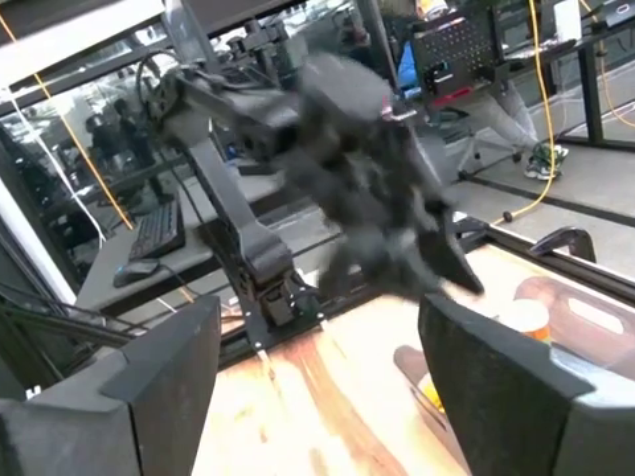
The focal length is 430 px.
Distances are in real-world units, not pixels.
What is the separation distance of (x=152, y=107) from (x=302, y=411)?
43.9cm

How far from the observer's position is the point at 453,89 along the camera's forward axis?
2.323m

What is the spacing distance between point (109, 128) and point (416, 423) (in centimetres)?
365.5

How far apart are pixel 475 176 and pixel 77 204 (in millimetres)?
3221

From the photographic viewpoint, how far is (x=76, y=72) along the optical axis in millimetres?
3265

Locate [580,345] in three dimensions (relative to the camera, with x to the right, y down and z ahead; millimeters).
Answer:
(274, 113, 467)

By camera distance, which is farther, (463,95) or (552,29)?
(552,29)

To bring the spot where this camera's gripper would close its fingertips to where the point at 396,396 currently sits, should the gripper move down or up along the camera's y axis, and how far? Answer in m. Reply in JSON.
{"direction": "down", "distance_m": 0.167}

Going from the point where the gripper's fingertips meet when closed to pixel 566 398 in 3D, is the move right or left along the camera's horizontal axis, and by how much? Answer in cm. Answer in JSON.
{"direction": "right", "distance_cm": 3.2}

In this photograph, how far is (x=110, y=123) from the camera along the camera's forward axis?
11.211 feet

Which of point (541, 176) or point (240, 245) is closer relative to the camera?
point (240, 245)

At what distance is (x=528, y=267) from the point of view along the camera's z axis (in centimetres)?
64.5

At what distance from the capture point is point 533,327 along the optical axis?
44.5 centimetres

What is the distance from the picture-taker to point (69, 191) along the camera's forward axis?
3375 millimetres

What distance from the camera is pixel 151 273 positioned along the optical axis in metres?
0.977

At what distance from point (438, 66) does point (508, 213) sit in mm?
976

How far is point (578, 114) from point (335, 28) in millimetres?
2091

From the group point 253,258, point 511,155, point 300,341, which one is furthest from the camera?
point 511,155

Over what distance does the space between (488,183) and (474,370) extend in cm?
332.7

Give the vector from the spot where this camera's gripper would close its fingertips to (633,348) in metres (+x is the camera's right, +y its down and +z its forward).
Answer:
(0.275, 0.079, 0.286)

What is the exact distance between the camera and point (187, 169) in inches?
24.27

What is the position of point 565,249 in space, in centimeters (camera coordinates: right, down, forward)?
(35.2, 1.6, 63.4)

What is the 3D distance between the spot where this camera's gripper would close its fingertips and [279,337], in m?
0.578

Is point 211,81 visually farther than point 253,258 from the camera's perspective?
No

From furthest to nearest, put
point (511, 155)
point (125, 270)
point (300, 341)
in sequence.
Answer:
point (511, 155) > point (125, 270) > point (300, 341)

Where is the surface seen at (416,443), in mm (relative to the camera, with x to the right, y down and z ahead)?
(100, 210, 444)

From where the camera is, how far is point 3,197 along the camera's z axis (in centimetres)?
298.6
